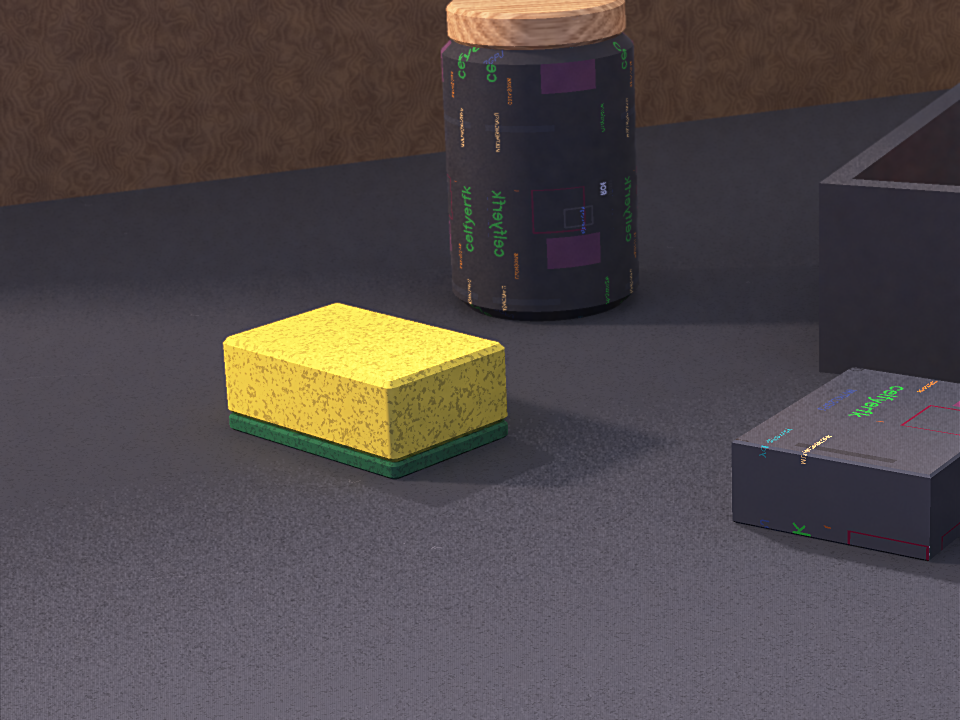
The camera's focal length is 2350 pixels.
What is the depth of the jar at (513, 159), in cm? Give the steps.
Actual size ≈ 7.9 cm
Opposite edges: (446, 161), (635, 157)
Size in pixels = √((635 − 446)² + (161 − 157)²) = 189 px
Depth = focal length × actual size / size in pixels = 2350 × 7.9 / 189 = 98.2 cm
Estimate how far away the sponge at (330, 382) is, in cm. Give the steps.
Actual size ≈ 10.8 cm
Opposite edges: (224, 356), (507, 426)
Size in pixels = √((507 − 224)² + (426 − 356)²) = 292 px
Depth = focal length × actual size / size in pixels = 2350 × 10.8 / 292 = 86.9 cm
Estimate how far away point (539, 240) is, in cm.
97.2
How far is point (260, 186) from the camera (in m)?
1.247
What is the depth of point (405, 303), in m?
1.023
